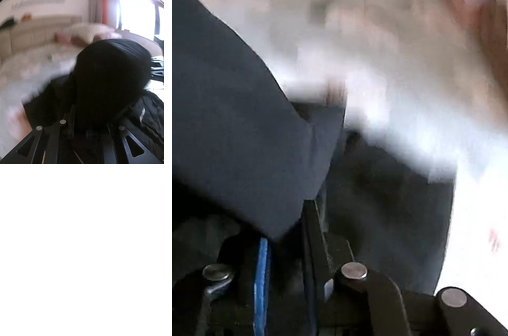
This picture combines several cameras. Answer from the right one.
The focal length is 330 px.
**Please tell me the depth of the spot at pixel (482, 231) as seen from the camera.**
It's roughly 37.0 cm from the lens.

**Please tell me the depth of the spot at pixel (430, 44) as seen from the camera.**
It's roughly 74.0 cm from the lens.

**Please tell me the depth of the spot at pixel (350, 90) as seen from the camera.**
It's roughly 48.0 cm from the lens.

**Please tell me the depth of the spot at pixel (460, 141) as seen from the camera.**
It's roughly 50.4 cm from the lens.

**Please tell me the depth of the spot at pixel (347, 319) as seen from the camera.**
It's roughly 6.8 cm from the lens.

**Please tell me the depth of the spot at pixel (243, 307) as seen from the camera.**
It's roughly 6.6 cm from the lens.

